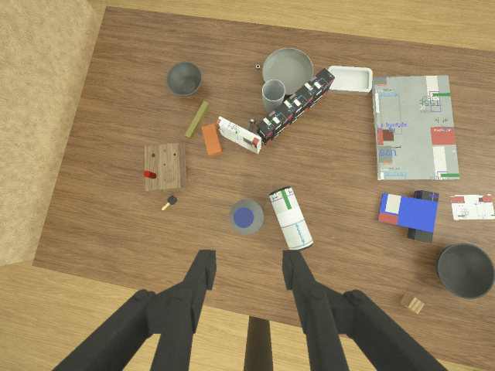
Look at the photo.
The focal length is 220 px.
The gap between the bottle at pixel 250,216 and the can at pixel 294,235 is 2.6 cm.
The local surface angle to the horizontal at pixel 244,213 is 0 deg.
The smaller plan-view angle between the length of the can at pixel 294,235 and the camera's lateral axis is 70 deg.
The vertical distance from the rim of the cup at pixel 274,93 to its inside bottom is 7.2 cm.
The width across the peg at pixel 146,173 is 1.4 cm.
